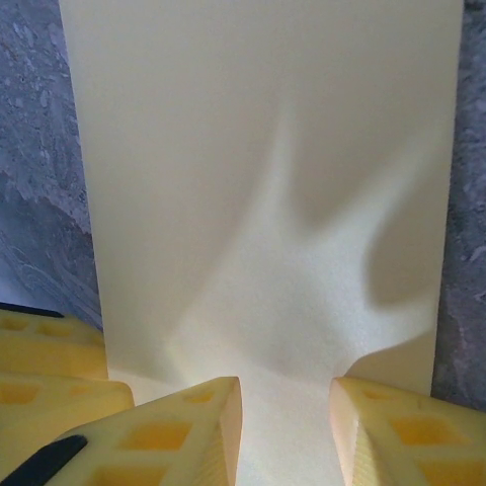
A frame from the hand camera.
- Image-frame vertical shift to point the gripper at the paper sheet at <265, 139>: up
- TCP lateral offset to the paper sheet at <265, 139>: 0.6 cm to the left
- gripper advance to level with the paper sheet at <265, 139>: 1.2 cm
